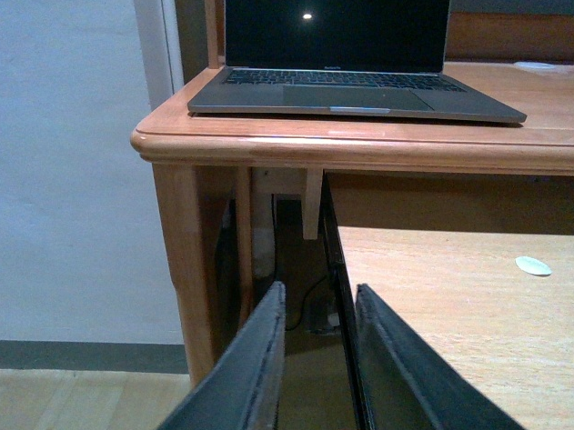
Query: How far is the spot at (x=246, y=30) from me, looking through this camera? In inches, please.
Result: about 20.2 inches
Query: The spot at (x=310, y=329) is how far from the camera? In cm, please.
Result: about 117.8 centimetres
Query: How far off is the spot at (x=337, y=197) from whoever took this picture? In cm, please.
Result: about 36.5 centimetres
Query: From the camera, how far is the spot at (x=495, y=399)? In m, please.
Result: about 0.193 metres
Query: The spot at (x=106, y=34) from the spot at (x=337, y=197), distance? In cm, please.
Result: about 42.3 centimetres
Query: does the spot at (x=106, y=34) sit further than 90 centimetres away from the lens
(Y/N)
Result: N
